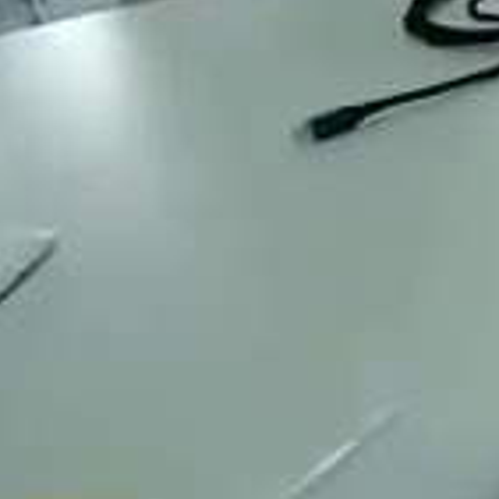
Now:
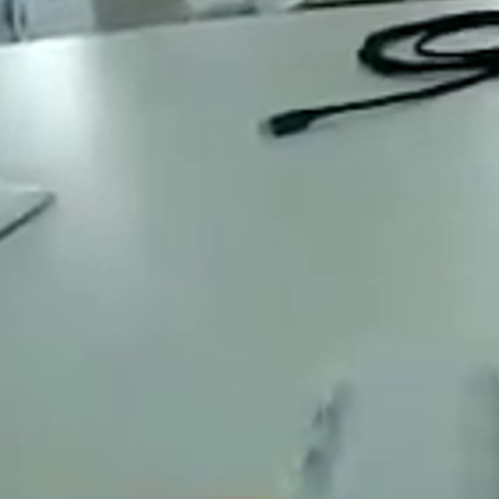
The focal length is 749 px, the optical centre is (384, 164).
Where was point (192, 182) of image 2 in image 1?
[229, 206]
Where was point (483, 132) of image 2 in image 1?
out of view
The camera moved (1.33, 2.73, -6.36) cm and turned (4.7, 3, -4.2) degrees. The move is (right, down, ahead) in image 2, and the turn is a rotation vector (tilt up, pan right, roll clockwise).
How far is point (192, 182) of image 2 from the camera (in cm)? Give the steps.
Match in image 1: (229, 206)
Lens distortion: small
Without the rotation = (229, 206) rotated by (-4.7, -3, 4.2) degrees = (181, 256)
Disparity in y = 256 - 182 = 74 px
Pixels from centre = 256 - 164 = 92 px
Depth = (focal length * move down - pixels from centre * move ahead) / disparity = (749 * 2.73 - 92 * (-6.36)) / 74 = (2044.77 - (-585.12)) / 74 = 2629.89 / 74 = 35.5 cm
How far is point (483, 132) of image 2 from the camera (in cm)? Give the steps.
Match in image 1: out of view, so can't triangulate
Estimated depth ~ 35.8 cm
